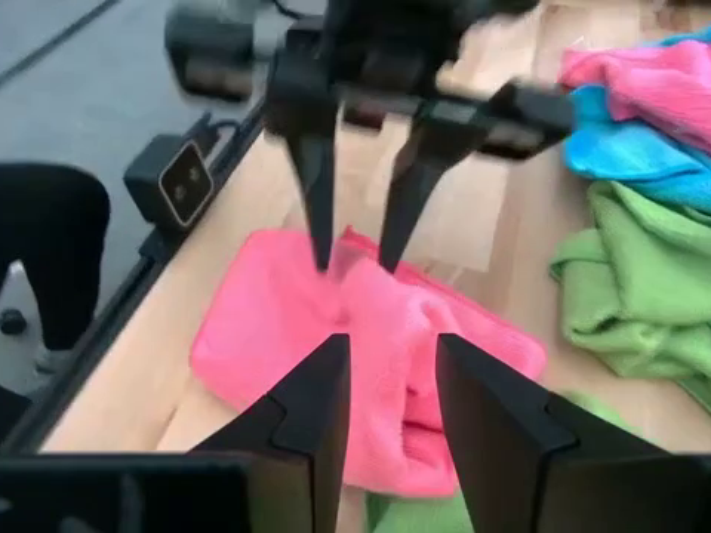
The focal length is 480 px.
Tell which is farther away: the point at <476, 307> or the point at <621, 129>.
point at <621, 129>

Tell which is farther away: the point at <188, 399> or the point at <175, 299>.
point at <175, 299>

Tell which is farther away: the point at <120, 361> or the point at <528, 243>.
point at <528, 243>

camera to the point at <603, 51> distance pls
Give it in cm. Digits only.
41.1

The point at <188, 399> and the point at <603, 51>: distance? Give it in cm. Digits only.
42.7

